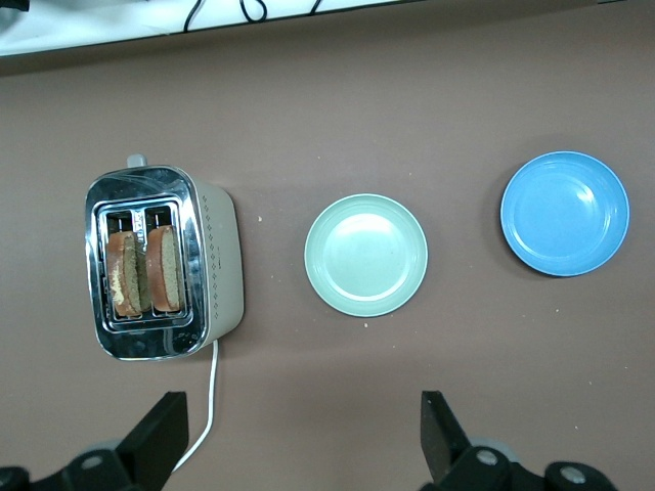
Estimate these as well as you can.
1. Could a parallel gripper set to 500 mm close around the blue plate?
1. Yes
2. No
1. Yes
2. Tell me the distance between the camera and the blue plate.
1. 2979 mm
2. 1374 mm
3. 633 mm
3. 633 mm
